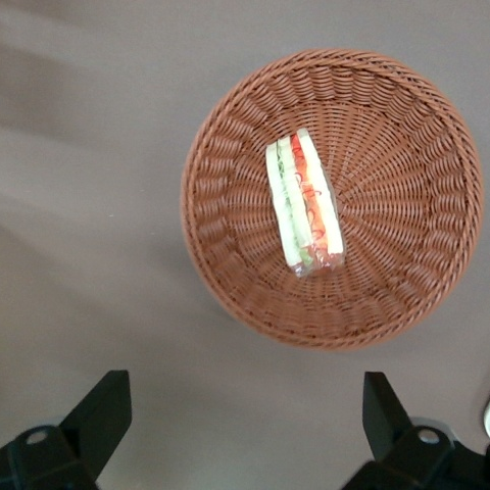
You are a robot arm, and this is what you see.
Measured across, the basket @ x=400, y=246 comes to 289 mm.
Ranking the basket @ x=400, y=246 and the sandwich @ x=302, y=213 by depth, the farther comes out as the basket.
